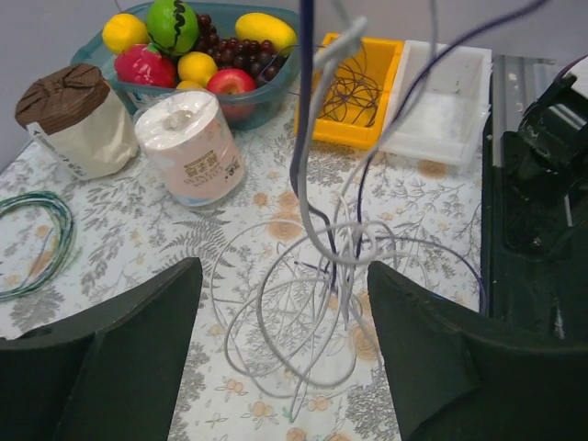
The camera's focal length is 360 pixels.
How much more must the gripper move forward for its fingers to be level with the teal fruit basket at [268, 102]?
Only counting the approach direction, the teal fruit basket at [268, 102] is forward of the fingertip plane by 397 mm.
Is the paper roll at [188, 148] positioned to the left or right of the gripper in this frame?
Measured against the claw, the paper roll at [188, 148] lies left.
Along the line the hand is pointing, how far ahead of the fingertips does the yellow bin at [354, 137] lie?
Along the tool axis, the yellow bin at [354, 137] sits beyond the tool tip by 326 mm.
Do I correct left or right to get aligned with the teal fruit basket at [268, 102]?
Compared with the jaws, the teal fruit basket at [268, 102] is off to the left.
